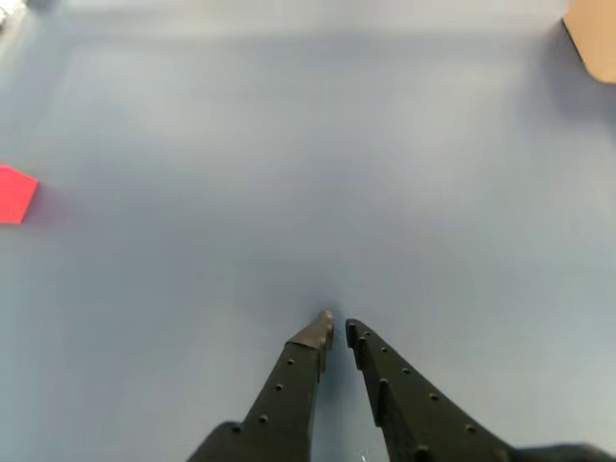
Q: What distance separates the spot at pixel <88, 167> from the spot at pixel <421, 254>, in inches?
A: Around 8.6in.
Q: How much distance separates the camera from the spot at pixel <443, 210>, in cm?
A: Around 13.5cm.
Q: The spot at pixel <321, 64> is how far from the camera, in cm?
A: Around 16.0cm.
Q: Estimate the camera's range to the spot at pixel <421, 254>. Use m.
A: Around 0.131m.
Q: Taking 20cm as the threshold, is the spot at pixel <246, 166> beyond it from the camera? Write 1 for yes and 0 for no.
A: 0
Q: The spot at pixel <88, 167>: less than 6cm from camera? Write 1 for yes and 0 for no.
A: 0
